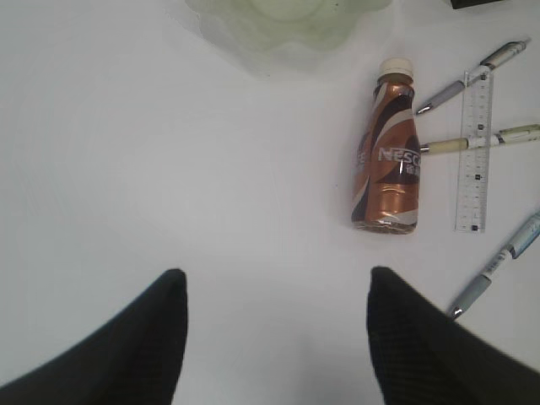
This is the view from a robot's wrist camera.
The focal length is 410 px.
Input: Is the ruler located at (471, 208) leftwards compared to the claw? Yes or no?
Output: No.
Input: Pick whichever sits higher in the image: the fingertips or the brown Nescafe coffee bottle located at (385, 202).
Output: In the image, the brown Nescafe coffee bottle located at (385, 202) appears higher than the fingertips.
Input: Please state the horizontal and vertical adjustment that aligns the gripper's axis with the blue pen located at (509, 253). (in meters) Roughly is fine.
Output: It's 0.22 m right and 0.12 m down in the gripper's frame.
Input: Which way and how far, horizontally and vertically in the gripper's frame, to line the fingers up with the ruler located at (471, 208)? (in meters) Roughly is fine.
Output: To center the ruler located at (471, 208) on the tool axis, the gripper moves 0.19 m right and 0.09 m down.
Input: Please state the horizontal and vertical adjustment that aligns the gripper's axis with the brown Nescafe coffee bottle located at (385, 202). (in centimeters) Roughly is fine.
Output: You'd move 9 cm right and 6 cm down.
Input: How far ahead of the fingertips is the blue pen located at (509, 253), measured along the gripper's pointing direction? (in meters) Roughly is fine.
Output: Roughly 0.25 m ahead of the tips.
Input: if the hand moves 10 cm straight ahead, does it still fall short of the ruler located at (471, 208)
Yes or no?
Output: Yes.
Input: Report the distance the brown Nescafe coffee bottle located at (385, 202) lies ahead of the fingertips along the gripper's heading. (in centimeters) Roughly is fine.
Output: Roughly 22 cm ahead of the tips.
